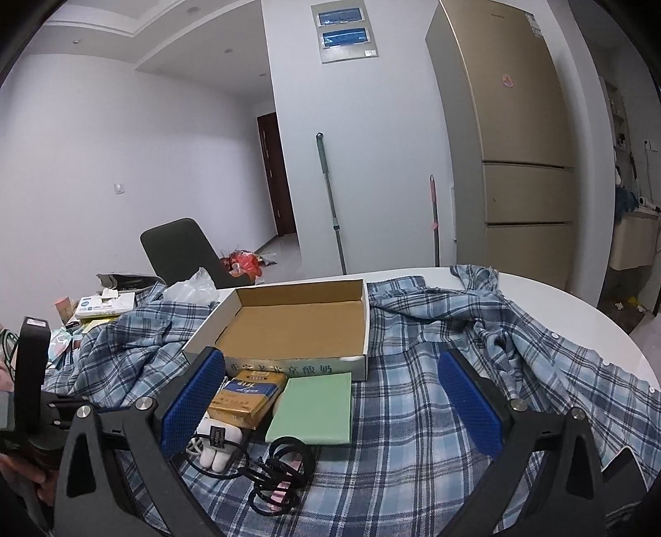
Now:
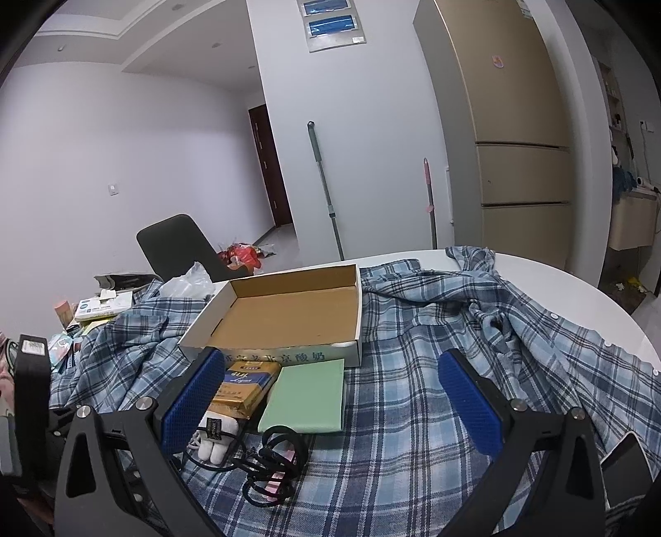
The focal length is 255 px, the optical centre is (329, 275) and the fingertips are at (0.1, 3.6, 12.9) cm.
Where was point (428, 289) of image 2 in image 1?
[433, 307]
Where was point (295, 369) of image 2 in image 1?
[302, 381]
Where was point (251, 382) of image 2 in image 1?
[257, 392]
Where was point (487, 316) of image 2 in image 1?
[491, 334]
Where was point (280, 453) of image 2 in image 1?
[287, 463]
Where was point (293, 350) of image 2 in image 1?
[300, 362]
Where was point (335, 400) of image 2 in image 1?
[343, 413]
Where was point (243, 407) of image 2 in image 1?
[250, 417]
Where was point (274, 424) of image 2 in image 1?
[282, 435]
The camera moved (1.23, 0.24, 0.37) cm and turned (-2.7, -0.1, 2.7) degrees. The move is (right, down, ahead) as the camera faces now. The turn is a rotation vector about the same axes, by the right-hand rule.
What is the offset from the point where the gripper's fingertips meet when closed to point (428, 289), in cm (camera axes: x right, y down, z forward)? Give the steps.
Same point in image 1: (433, 307)
Lens distortion: small
With the camera's turn undone = (433, 307) rotated by (2.7, 0.1, -2.7) degrees = (434, 290)
Disparity in x = 434 - 428 = 6 px, too small to triangulate
Estimated depth: about 32.8 cm
Right of the camera: about 13.5 cm
Down from the camera: about 1.9 cm
Offset = (right, down, depth) - fingertips = (13.5, 1.9, 32.8) - (0.1, 3.6, 12.9) = (13.4, -1.7, 19.9) cm
Between the fingers? no
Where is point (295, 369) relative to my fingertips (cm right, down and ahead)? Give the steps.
Same point in image 1: (302, 381)
Lens distortion: small
With the camera's turn undone = (302, 381) rotated by (2.7, 0.1, -2.7) degrees = (308, 368)
Disparity in x = 308 - 295 = 13 px
Pixels from centre = 308 - 329 = -21 px
Depth = (focal length * move right - pixels from centre * move ahead) / disparity = (255 * 1.23 - (-21) * 0.37) / 13 = (313.65 - (-7.77)) / 13 = 321.42 / 13 = 24.7 cm
Right of the camera: about -3.5 cm
Down from the camera: about 9.6 cm
Offset = (right, down, depth) - fingertips = (-3.5, 9.6, 24.7) - (0.1, 3.6, 12.9) = (-3.6, 6.0, 11.8) cm
Between the fingers? no
